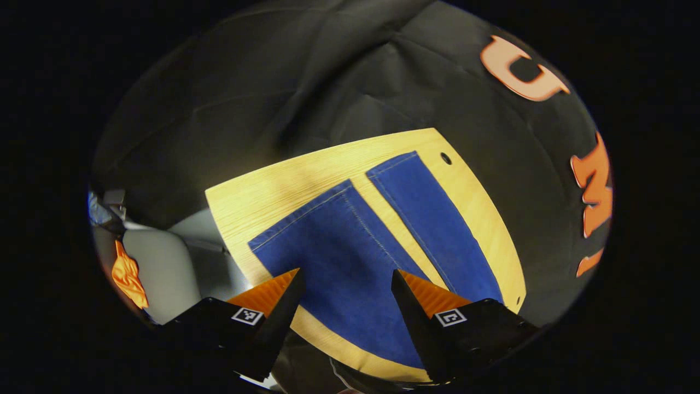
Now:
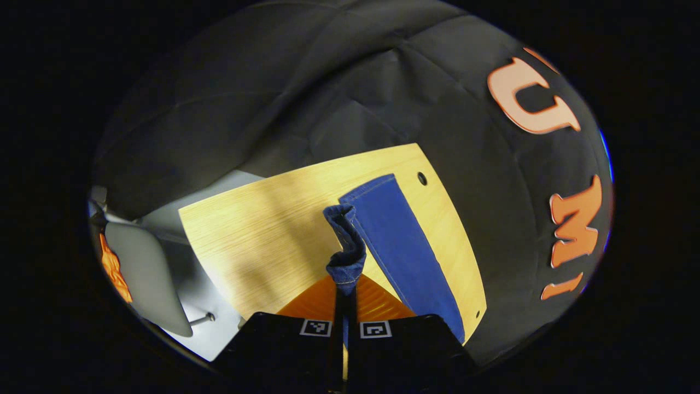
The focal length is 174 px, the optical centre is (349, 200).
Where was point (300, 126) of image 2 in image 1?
[318, 126]
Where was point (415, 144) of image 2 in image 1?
[433, 129]
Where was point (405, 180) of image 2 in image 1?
[429, 159]
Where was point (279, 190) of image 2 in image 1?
[306, 167]
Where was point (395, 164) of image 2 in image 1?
[416, 144]
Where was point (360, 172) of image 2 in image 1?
[384, 151]
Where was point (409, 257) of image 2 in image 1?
[447, 233]
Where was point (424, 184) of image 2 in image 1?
[449, 163]
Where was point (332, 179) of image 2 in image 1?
[358, 157]
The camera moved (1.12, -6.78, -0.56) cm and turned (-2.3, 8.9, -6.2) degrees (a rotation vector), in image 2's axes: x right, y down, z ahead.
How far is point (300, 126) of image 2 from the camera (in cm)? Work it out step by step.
In image 1: (318, 126)
Lens distortion: too large to triangulate
Depth by eye ≈ 75.7 cm
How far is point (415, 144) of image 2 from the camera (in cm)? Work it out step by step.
In image 1: (433, 129)
Lens distortion: too large to triangulate
Depth by eye ≈ 66.4 cm
